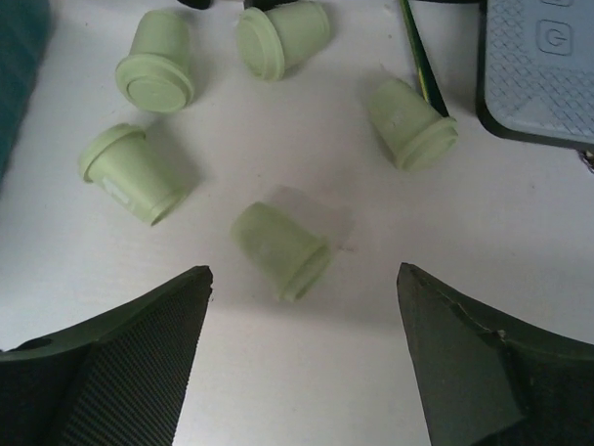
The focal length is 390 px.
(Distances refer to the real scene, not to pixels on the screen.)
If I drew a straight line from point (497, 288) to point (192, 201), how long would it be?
16.7 cm
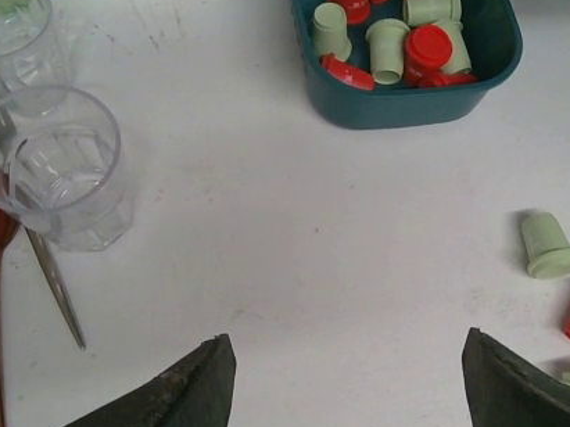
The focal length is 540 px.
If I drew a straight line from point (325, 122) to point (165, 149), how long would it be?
12.5 cm
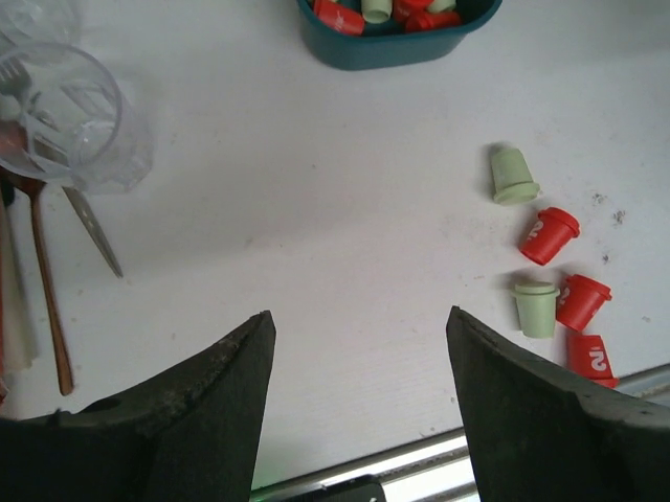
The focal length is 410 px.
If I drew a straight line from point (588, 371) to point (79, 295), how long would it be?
41.3 cm
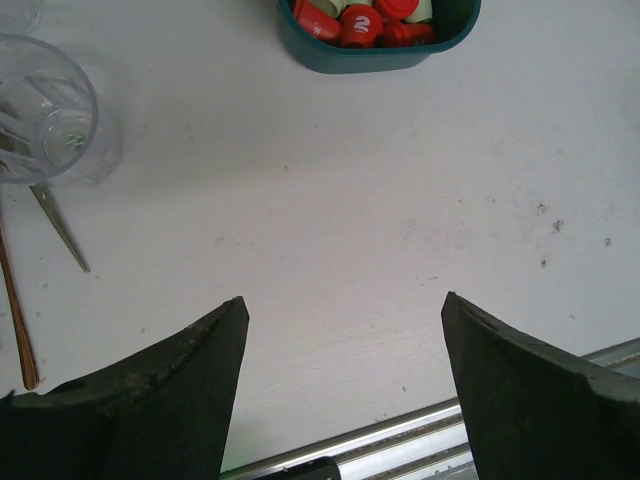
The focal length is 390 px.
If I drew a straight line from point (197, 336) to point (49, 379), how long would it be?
28.1 cm
